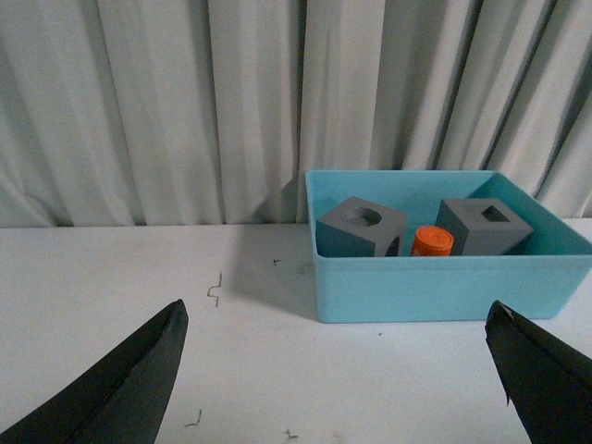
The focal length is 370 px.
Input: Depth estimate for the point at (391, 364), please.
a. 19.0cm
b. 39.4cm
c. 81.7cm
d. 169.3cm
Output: b
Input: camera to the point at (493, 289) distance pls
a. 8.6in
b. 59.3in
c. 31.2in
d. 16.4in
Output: d
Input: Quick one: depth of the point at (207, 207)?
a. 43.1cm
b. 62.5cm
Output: b
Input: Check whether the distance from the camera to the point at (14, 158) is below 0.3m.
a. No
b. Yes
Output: a
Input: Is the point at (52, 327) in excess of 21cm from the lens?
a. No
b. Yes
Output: b
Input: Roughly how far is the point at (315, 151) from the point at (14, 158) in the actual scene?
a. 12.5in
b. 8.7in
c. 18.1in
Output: c
